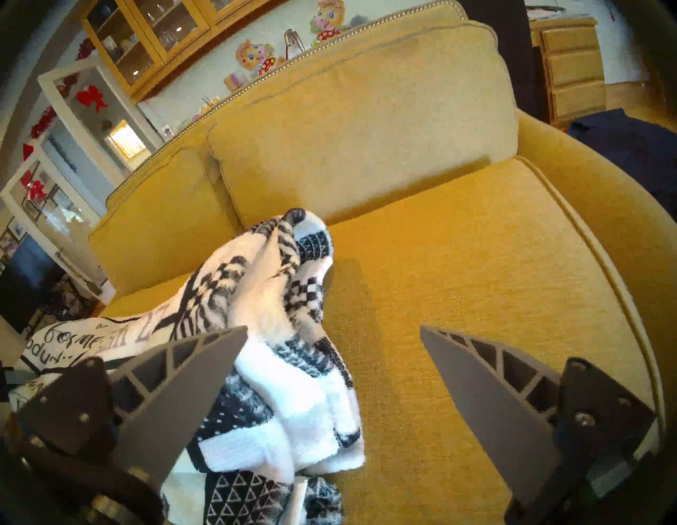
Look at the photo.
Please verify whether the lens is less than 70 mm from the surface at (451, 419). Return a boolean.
false
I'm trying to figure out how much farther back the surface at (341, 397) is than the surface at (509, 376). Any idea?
Estimated 97 mm.
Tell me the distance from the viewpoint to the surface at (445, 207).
Around 335 mm.
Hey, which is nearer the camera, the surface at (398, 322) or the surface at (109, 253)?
The surface at (398, 322) is the nearer one.
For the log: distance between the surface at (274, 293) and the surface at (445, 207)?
That's roughly 274 mm.
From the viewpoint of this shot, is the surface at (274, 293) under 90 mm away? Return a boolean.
false
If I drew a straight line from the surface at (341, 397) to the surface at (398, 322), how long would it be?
That's roughly 97 mm.
